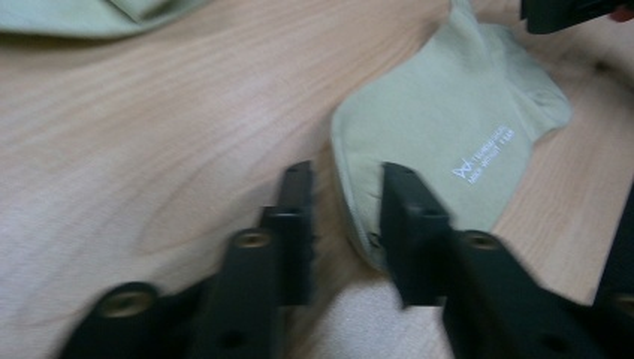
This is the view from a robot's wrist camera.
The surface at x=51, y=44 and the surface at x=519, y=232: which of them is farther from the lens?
surface at x=519, y=232
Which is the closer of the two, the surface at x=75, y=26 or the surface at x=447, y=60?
surface at x=75, y=26
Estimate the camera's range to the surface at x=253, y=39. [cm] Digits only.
14.3
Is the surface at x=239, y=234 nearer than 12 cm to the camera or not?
yes
